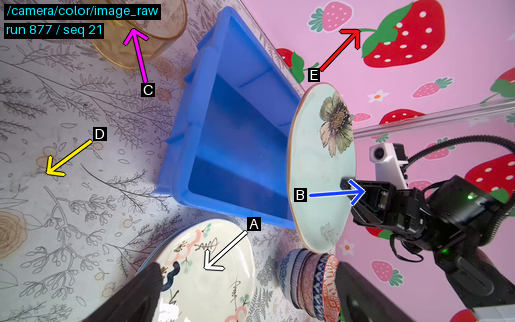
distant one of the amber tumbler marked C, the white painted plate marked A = The white painted plate.
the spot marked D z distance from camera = 17 cm.
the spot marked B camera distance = 31 cm.
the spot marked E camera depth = 46 cm.
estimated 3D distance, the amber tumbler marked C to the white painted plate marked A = 29 cm.
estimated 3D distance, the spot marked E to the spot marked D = 65 cm.
